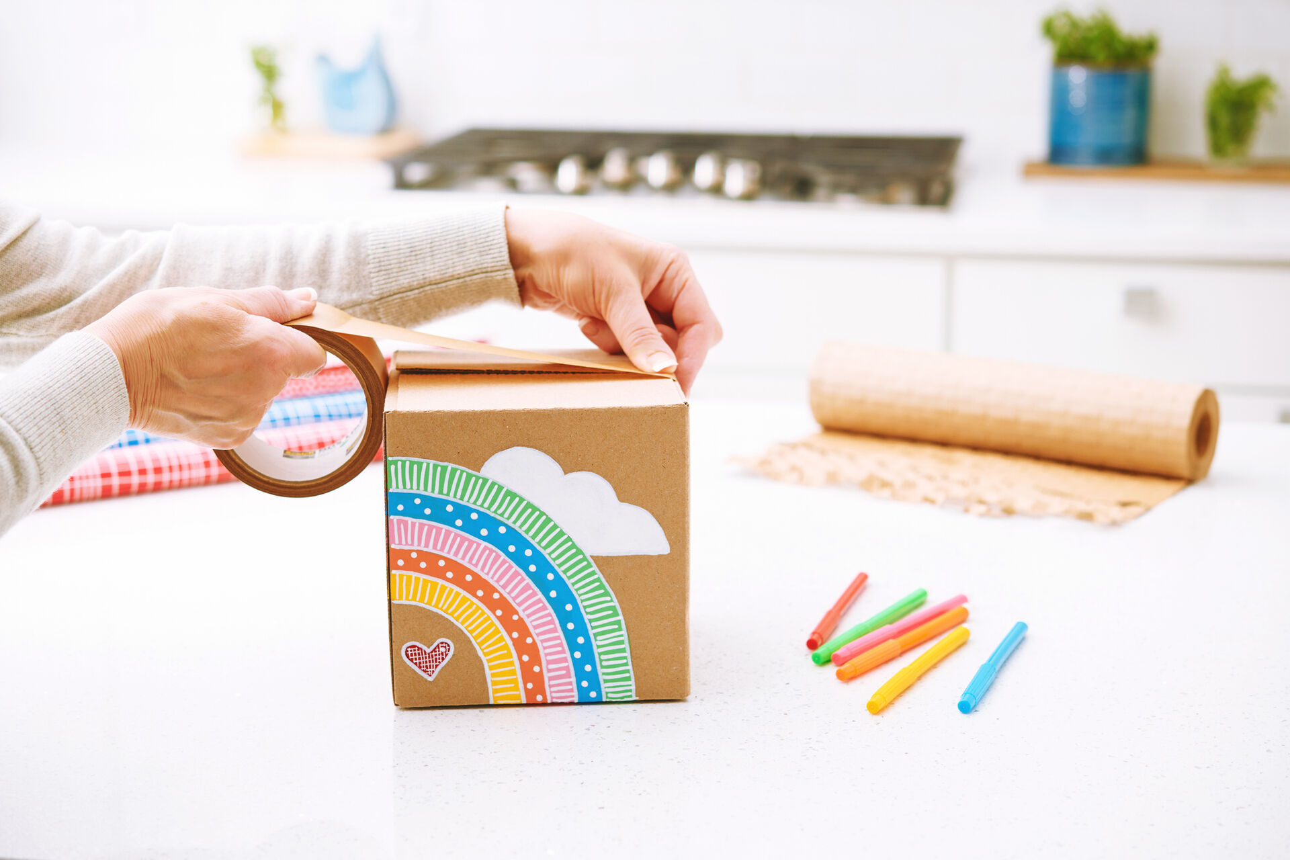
the kraft paper roll at pixel [998, 435] depth estimate: 1.62 m
the blue checkered wrapping paper at pixel [280, 414] depth estimate: 1.55 m
the cardboard box at pixel [534, 533] depth estimate: 1.21 m
the roll of brown packing tape at pixel [374, 379] depth estimate: 1.24 m
the red checkered wrapping paper at pixel [179, 463] depth estimate: 1.54 m
the spot at pixel [494, 463] depth estimate: 1.19 m
